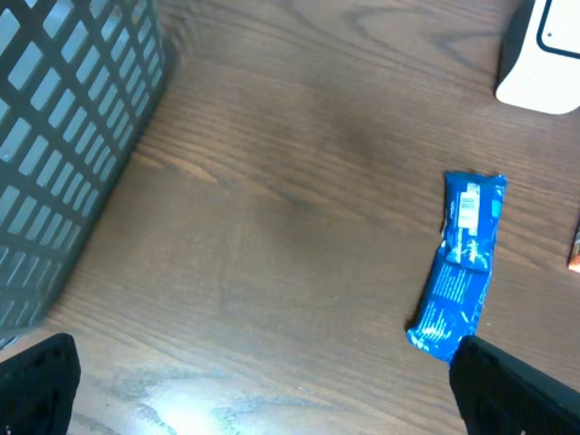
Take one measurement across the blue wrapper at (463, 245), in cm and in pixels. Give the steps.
Real size ≈ 18.8 cm
Endpoints: (436, 356), (481, 176)
Size in the image = sqrt((481 - 436)^2 + (356 - 176)^2) = 186 px
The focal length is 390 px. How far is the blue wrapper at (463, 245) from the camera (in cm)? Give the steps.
Distance = focal length * real size / size in the image = 390 * 18.8 / 186 = 39.4 cm
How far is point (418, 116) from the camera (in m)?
0.444
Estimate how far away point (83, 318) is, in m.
0.384
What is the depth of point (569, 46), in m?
0.388
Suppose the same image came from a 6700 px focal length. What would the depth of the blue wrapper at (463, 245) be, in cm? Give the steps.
Distance = focal length * real size / size in the image = 6700 * 18.8 / 186 = 677.2 cm
